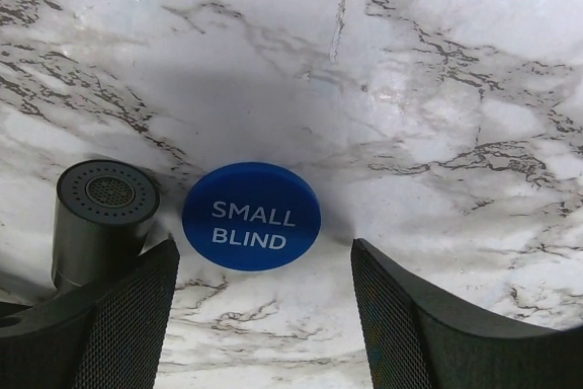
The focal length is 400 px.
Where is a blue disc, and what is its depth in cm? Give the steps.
Position in the image: (252, 214)
Endpoints: (182, 216), (320, 216)
Span in the image = 320 - 182 = 138 px
True span ≈ 4.8 cm
Distance = focal length * true span / span in the image = 400 * 4.8 / 138 = 13.9 cm
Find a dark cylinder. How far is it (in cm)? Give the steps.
Position in the image: (108, 202)
Endpoints: (55, 224), (147, 230)
Span in the image = sqrt((147 - 55)^2 + (230 - 224)^2) = 92 px
True span ≈ 2.6 cm
Distance = focal length * true span / span in the image = 400 * 2.6 / 92 = 11.3 cm
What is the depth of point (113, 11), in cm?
9.8
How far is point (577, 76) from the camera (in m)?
0.116
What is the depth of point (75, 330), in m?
0.075
